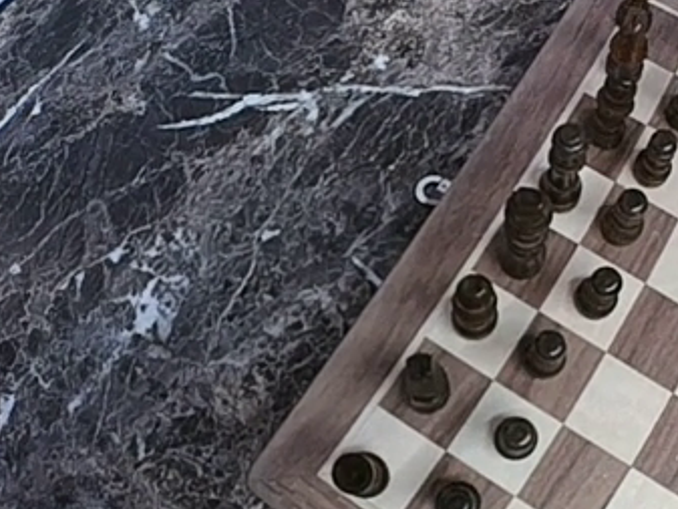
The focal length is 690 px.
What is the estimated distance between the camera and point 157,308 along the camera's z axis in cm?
30.5

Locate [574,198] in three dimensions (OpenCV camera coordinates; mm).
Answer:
(90, -21, 253)

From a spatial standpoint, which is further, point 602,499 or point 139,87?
point 139,87

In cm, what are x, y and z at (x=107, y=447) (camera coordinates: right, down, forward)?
(-10.2, 8.6, 28.8)

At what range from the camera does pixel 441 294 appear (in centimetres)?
25.7

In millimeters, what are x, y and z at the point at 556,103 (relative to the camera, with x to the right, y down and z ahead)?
(90, -62, 273)

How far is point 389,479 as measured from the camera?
23.5 cm

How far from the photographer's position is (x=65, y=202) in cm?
33.4

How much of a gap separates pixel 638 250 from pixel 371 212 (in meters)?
0.115

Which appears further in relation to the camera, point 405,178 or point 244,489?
point 405,178

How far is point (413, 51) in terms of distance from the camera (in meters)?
0.323

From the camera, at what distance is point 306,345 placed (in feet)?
0.939

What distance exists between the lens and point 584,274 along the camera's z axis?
9.75 inches

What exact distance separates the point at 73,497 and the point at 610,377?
232 mm

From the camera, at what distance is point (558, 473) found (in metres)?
0.226

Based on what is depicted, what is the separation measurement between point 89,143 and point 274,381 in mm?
163

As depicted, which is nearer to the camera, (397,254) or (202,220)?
(397,254)

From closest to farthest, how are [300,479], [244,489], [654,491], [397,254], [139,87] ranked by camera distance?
[654,491], [300,479], [244,489], [397,254], [139,87]

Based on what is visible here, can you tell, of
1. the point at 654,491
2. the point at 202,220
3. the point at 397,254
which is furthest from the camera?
the point at 202,220

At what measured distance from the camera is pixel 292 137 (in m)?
0.320

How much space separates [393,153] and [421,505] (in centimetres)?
15.3

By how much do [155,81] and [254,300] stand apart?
136 millimetres

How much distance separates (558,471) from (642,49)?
16.5 centimetres
